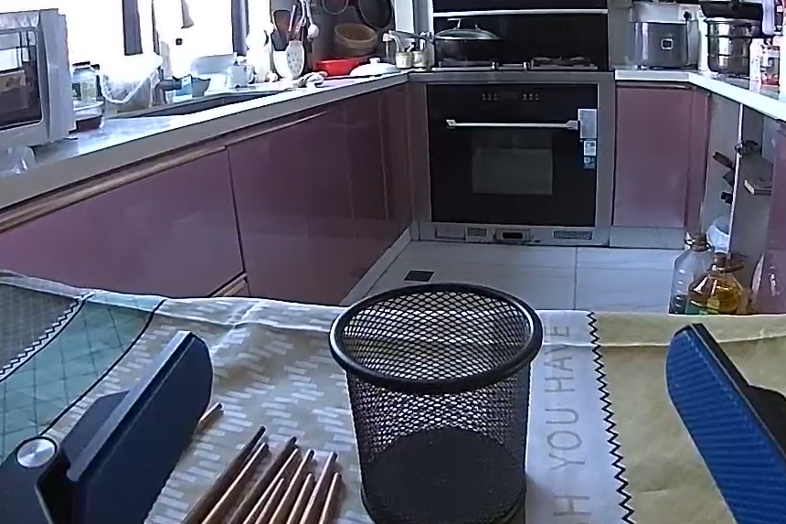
> What's the oven seen at (514, 150)'s width (cm)? Roughly is fine. Spell it out. (Use "unknown" if it's out of view.)
eighty-four centimetres
